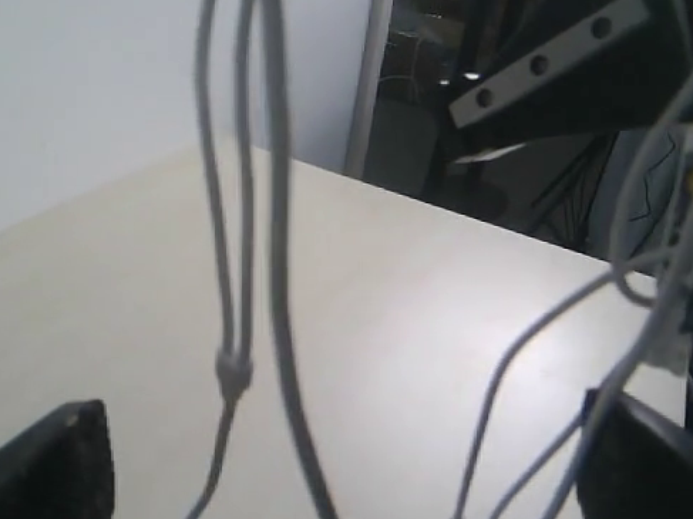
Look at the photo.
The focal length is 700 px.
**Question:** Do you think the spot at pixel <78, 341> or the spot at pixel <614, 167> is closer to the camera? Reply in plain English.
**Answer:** Of the spot at pixel <78, 341> and the spot at pixel <614, 167>, nearest the camera position is the spot at pixel <78, 341>.

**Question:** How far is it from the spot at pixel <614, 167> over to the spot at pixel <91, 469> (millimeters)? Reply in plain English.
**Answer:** The vector from the spot at pixel <614, 167> to the spot at pixel <91, 469> has a length of 2538 millimetres.

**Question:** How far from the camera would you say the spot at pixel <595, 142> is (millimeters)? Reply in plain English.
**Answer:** The spot at pixel <595, 142> sits 2549 millimetres from the camera.

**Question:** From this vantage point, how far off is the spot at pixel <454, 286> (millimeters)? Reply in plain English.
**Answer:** The z-distance from the camera to the spot at pixel <454, 286> is 795 millimetres.

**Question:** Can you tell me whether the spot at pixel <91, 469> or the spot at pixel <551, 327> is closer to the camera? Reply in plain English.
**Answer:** Between the spot at pixel <91, 469> and the spot at pixel <551, 327>, the lens is nearest to the spot at pixel <91, 469>.

